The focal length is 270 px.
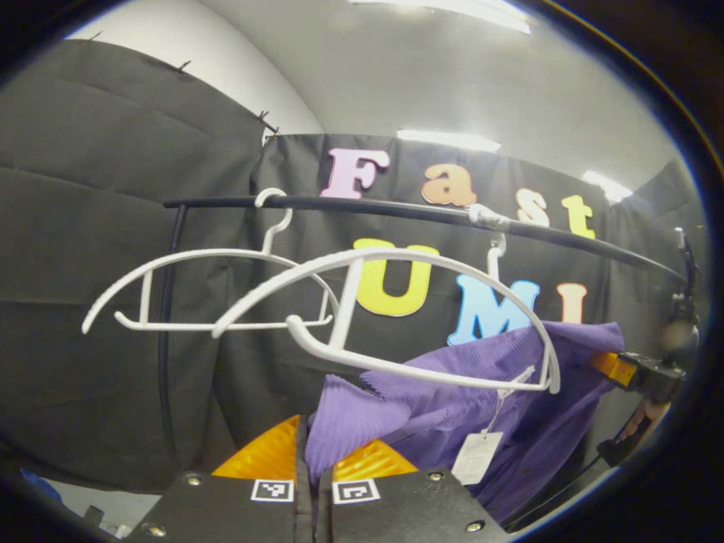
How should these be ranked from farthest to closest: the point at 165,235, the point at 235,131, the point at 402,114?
the point at 402,114 → the point at 235,131 → the point at 165,235

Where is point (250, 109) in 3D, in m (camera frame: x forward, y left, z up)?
(1.092, 0.542, 1.022)

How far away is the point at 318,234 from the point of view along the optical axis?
3.322 ft

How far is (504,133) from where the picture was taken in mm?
2303

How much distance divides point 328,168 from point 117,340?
3.725 ft

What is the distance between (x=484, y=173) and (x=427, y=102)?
1863mm

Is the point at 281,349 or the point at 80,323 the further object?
the point at 281,349

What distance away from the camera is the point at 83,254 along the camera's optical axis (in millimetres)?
418

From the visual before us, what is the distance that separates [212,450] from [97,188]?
1.271m

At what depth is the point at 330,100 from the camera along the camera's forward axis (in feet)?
7.547

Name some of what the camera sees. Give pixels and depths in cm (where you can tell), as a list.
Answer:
- purple ribbed knit garment (438, 399)
- black rail (405, 212): 26.1 cm

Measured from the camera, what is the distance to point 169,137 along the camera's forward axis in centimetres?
66.2

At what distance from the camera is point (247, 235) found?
1.015 m

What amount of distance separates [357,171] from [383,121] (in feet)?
7.275

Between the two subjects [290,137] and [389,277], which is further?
[290,137]

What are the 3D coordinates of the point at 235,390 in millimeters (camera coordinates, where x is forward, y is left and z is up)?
(859, 475, -536)

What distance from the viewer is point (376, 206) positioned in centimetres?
26.7

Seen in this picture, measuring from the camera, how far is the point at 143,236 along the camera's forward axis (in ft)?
2.054
